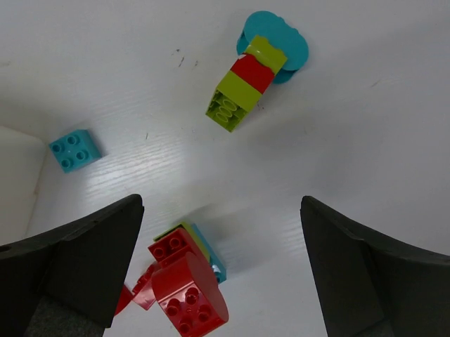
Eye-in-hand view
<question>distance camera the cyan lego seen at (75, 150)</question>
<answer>The cyan lego seen at (75, 150) sits about 0.256 m away.</answer>
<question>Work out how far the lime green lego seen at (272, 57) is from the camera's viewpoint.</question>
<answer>The lime green lego seen at (272, 57) sits about 0.219 m away.</answer>
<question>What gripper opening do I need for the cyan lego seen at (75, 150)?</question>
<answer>Best guess: 0.036 m.</answer>
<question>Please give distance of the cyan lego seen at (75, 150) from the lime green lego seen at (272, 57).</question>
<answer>Close to 0.196 m.</answer>
